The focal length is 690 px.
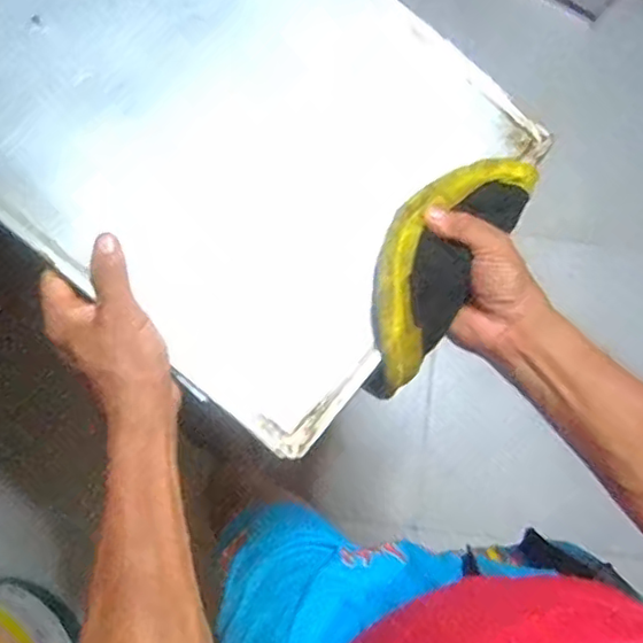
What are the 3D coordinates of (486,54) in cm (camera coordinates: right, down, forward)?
(40.4, -65.3, 169.5)

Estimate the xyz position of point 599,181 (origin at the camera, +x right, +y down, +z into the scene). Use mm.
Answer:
(751, -376, 1859)

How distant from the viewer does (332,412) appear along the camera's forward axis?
482 mm

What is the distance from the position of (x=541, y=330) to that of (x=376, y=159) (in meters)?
0.224

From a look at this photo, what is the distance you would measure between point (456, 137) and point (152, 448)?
0.354 metres

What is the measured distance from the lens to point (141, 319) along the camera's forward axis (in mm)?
452

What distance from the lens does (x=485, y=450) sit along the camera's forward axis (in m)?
1.233

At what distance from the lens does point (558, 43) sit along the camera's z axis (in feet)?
5.156

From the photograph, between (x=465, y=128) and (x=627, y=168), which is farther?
(x=627, y=168)

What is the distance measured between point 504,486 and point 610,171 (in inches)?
40.05

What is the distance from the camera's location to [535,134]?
54.8 centimetres

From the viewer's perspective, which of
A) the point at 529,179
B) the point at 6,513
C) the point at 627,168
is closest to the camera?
the point at 529,179

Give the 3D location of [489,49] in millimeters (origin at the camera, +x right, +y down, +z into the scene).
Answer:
(408, -659, 1680)

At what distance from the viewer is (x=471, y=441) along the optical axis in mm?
1240

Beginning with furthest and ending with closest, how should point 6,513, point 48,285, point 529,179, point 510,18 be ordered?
1. point 510,18
2. point 6,513
3. point 529,179
4. point 48,285

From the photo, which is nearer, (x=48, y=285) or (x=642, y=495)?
(x=642, y=495)

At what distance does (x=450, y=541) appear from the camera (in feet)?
4.106

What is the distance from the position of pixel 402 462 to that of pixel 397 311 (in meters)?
0.856

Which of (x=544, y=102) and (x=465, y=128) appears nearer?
(x=465, y=128)

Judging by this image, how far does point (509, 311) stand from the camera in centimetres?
48.8

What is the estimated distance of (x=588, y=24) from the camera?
1.485m

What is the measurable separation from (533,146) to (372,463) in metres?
0.844

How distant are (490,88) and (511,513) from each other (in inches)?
34.52
